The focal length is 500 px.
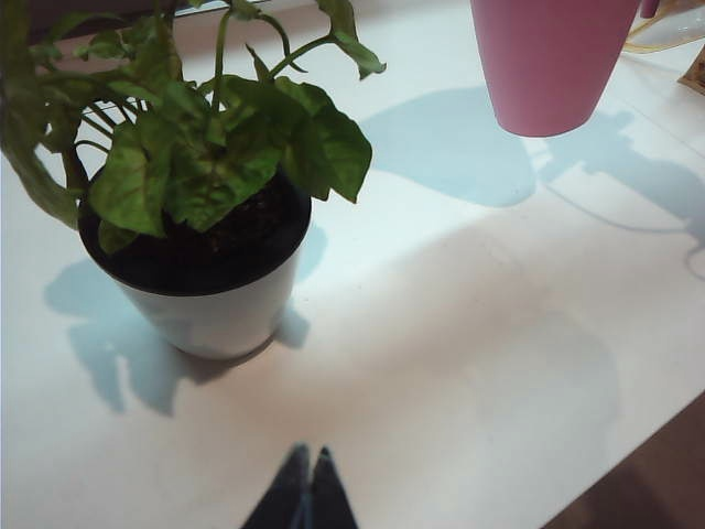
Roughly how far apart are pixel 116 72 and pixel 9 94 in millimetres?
97

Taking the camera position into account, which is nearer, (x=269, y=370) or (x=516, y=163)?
(x=269, y=370)

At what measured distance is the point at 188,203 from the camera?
0.212 m

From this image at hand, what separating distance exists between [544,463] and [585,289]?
170mm

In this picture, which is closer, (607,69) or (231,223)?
(231,223)

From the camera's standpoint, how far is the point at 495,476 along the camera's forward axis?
0.344 meters

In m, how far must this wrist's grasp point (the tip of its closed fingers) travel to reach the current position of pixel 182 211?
0.147

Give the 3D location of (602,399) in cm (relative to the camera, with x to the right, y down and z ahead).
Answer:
(18.5, 10.3, 38.8)

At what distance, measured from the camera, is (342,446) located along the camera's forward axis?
0.346 meters

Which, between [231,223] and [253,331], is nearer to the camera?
[231,223]

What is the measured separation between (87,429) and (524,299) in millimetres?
352

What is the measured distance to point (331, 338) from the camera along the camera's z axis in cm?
39.6

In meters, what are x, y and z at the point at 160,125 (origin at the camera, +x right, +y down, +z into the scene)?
(-0.082, -0.058, 0.205)

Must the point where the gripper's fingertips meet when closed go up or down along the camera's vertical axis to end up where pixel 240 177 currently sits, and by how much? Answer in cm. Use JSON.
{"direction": "up", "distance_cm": 7.6}

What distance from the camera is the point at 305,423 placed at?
353 mm

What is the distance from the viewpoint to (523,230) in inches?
19.30

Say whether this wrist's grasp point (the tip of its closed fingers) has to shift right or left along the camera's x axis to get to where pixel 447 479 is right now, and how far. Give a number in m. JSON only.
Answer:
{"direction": "right", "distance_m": 0.067}

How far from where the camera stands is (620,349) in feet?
1.370

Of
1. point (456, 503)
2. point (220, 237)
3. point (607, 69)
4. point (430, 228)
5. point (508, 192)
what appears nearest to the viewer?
point (220, 237)

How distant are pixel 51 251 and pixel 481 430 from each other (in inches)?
14.74

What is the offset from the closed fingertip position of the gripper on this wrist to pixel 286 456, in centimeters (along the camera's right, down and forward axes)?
(-4.1, 9.1, 24.4)

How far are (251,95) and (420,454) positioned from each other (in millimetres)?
258

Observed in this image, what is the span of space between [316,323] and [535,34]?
0.855 feet

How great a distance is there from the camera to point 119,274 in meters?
0.265

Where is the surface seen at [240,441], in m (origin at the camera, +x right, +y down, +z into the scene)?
(-0.083, 0.120, 0.342)

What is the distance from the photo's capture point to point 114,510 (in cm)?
30.9

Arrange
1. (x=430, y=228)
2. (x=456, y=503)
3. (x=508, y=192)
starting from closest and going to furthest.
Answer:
(x=456, y=503), (x=430, y=228), (x=508, y=192)
